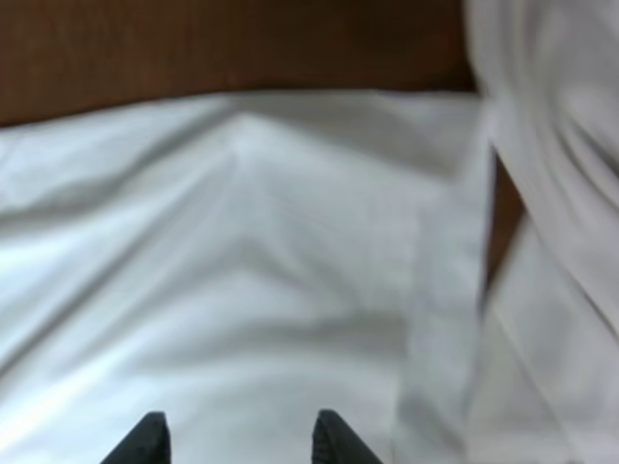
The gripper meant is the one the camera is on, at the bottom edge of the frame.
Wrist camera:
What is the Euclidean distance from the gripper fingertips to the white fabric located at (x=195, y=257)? Looks like 13.8 centimeters.
